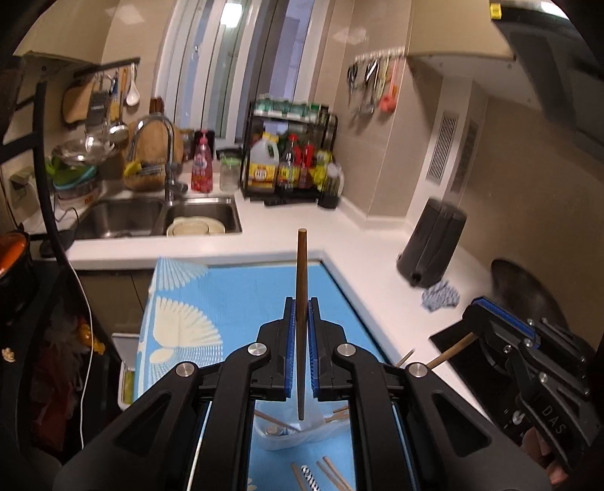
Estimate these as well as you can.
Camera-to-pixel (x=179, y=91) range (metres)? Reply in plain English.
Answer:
0.832 metres from the camera.
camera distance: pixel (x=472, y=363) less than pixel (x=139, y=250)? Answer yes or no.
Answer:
Yes
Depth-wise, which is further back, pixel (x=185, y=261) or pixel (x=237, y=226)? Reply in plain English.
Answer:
Farther: pixel (x=237, y=226)
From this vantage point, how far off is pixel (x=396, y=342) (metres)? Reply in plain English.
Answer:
Maybe 0.431 metres.
